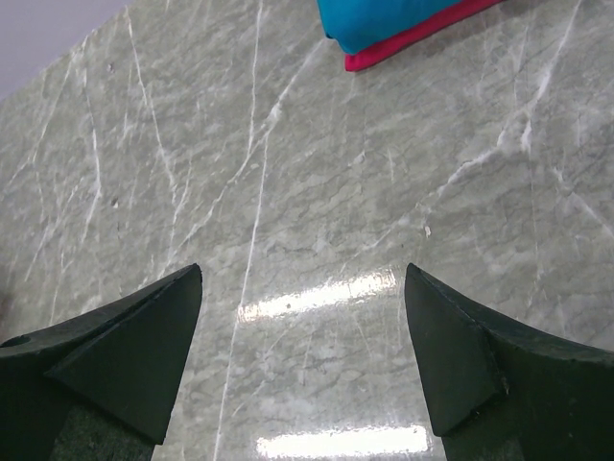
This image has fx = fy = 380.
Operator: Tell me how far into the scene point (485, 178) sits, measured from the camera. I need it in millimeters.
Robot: roughly 265 millimeters
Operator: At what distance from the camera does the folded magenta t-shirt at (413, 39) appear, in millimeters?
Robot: roughly 297 millimeters
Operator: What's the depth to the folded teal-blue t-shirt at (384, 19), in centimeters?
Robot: roughly 26.3 centimeters
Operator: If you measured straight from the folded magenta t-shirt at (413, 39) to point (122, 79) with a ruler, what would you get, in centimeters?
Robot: roughly 38.4 centimeters
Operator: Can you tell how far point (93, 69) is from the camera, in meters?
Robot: roughly 0.524 meters
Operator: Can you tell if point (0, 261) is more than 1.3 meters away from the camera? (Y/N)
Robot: N
